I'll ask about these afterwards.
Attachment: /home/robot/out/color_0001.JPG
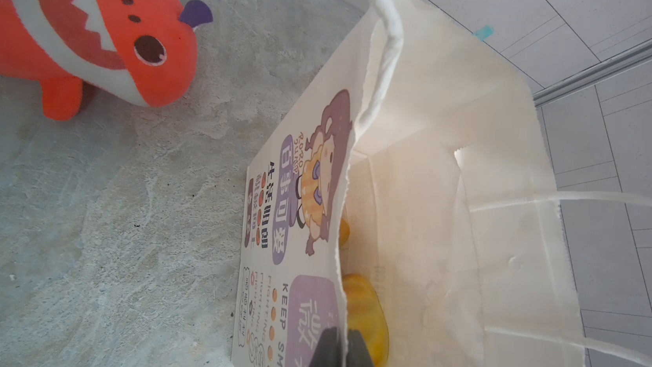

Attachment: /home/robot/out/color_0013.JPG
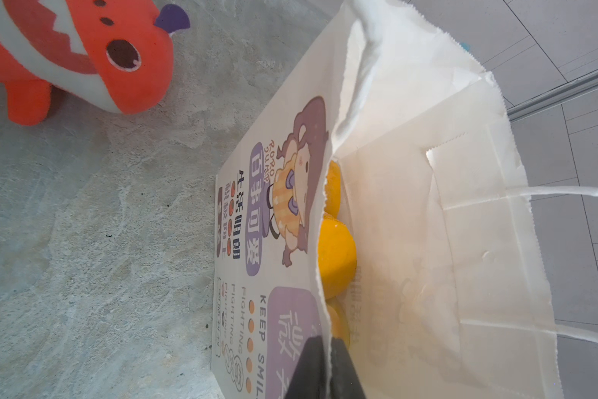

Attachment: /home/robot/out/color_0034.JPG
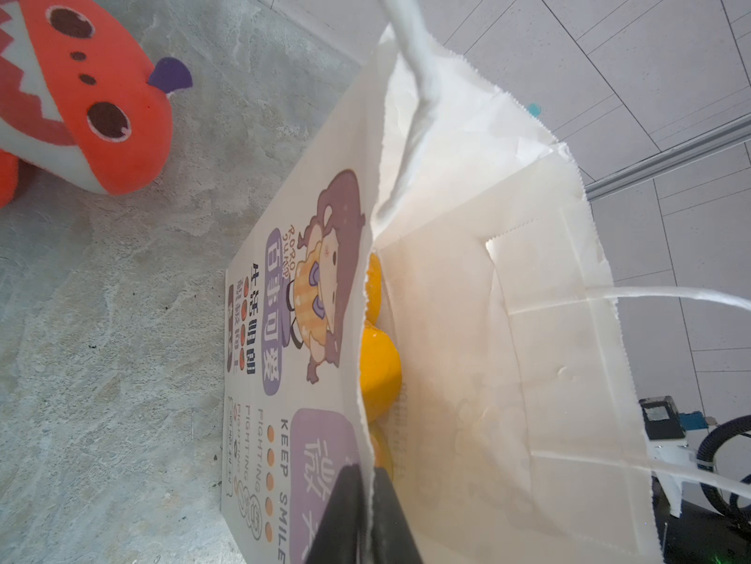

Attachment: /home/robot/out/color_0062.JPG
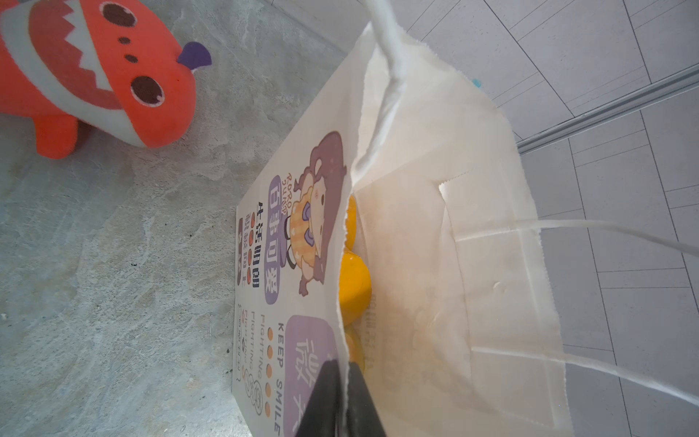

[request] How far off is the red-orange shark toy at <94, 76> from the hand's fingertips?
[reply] 27.2 centimeters
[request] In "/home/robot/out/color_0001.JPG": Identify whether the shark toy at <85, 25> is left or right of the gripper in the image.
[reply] left
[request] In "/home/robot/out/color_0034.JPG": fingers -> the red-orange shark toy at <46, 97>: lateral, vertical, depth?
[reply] left by 19.2 centimeters / up by 10.1 centimeters / forward by 16.2 centimeters
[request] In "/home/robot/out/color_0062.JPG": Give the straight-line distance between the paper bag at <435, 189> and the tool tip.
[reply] 17.3 centimeters
